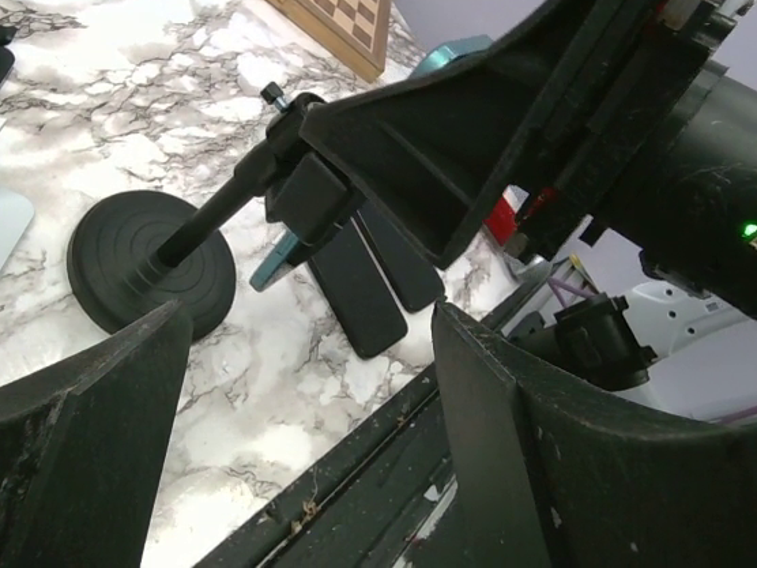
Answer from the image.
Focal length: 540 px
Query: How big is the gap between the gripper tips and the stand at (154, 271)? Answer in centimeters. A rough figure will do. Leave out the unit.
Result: 21
